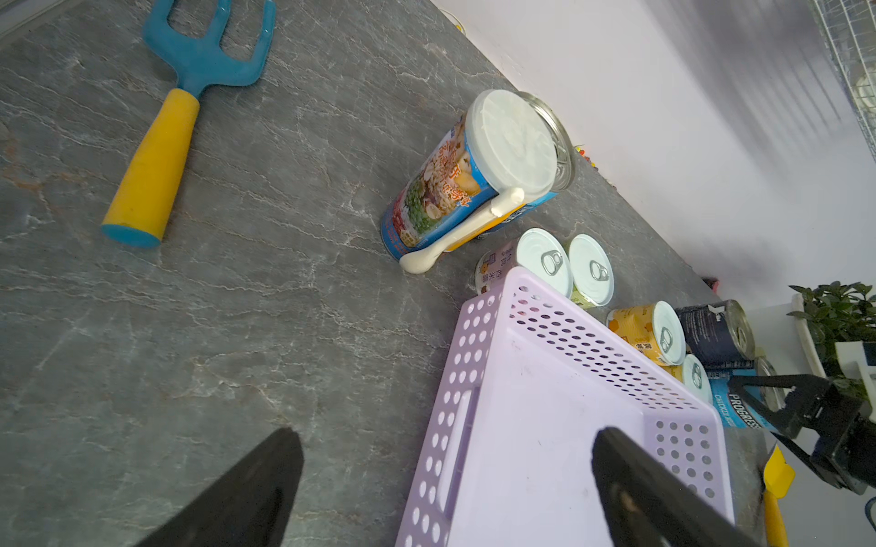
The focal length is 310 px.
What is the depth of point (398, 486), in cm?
23.0
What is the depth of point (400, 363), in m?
0.256
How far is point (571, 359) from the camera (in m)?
0.344
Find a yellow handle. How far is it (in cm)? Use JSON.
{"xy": [135, 221], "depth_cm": 17.2}
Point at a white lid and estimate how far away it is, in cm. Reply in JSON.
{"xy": [509, 139], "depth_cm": 17.4}
